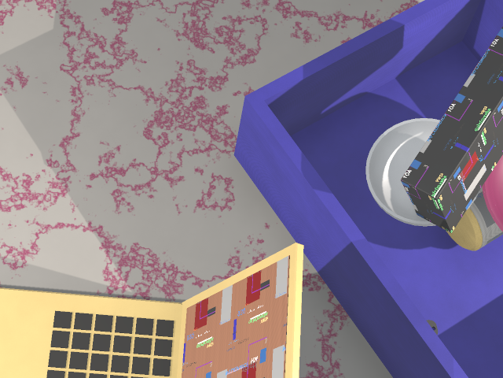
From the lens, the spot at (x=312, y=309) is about 1.21 meters away.
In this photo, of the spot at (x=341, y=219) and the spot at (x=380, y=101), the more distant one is the spot at (x=380, y=101).
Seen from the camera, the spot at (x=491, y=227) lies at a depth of 1.20 meters.
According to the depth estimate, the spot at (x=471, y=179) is 1.13 meters from the camera.
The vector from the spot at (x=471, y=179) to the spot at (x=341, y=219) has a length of 0.12 meters.
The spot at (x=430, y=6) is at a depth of 1.23 meters.
